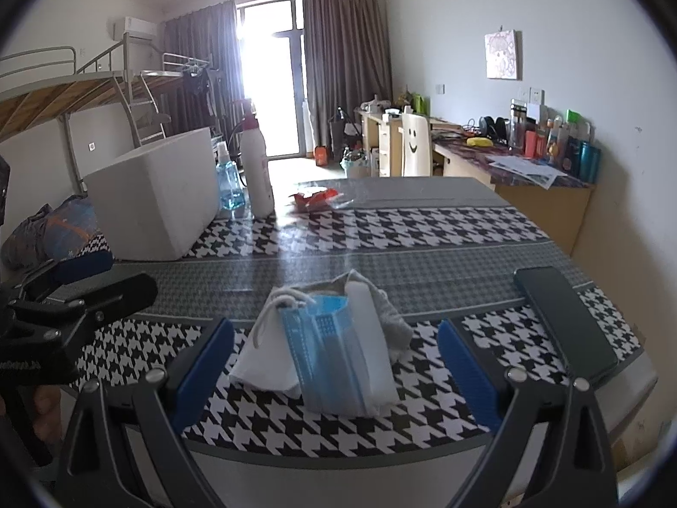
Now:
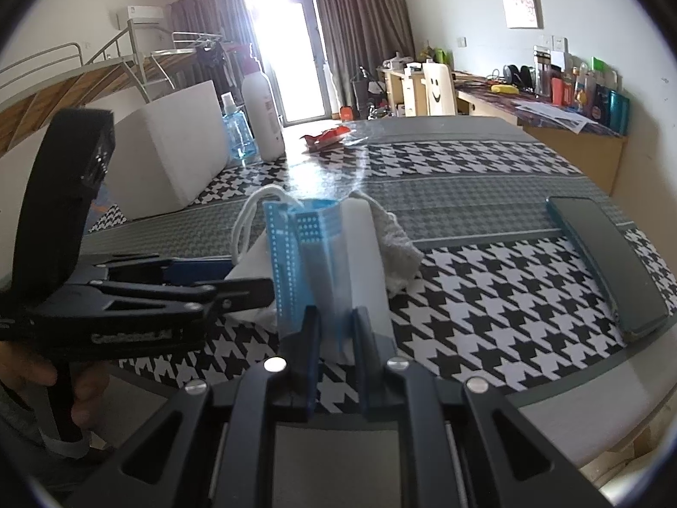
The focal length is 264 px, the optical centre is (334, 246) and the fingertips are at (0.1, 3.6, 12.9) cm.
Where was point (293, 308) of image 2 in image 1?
[313, 383]
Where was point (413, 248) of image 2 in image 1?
[405, 325]
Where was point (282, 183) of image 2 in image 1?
[277, 246]
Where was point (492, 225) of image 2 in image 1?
[467, 299]
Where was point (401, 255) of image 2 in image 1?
[397, 331]
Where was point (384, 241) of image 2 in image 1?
[382, 319]
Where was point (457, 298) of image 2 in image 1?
[438, 364]
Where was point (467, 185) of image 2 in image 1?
[445, 259]
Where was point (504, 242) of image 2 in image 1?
[476, 314]
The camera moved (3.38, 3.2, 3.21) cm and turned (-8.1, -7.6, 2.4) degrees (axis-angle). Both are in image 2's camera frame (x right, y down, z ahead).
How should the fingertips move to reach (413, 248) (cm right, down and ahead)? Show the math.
In image 1: (405, 325)
Lens distortion: too large to triangulate
Depth by eye ≈ 16.5 cm
Right of the camera = (x - centre x) * depth / focal length = (413 - 334) * 16.5 / 264 = 4.9 cm
Down from the camera = (y - centre y) * depth / focal length = (248 - 246) * 16.5 / 264 = 0.1 cm
Offset = (right, down, depth) - fingertips = (4.9, 0.1, 16.5) - (0.1, 3.6, 12.9) = (4.8, -3.5, 3.6) cm
Between the fingers? no
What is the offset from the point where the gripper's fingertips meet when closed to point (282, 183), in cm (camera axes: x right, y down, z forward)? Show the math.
In image 1: (277, 246)
Lens distortion: small
Without the rotation = (277, 246) rotated by (8.1, 7.6, -2.4) degrees = (312, 210)
Shift in x = 312 - 282 = 30 px
Pixels from centre = 312 - 334 = -22 px
Depth = (focal length * move right - pixels from centre * move ahead) / shift = (264 * 3.38 - (-22) * 3.21) / 30 = (892.32 - (-70.62)) / 30 = 962.94 / 30 = 32.1 cm
Right of the camera ≈ -6.5 cm
Down from the camera ≈ -8.0 cm
Offset = (right, down, depth) - fingertips = (-6.5, -8.0, 32.1) - (0.1, 3.6, 12.9) = (-6.6, -11.6, 19.2) cm
Between the fingers? no
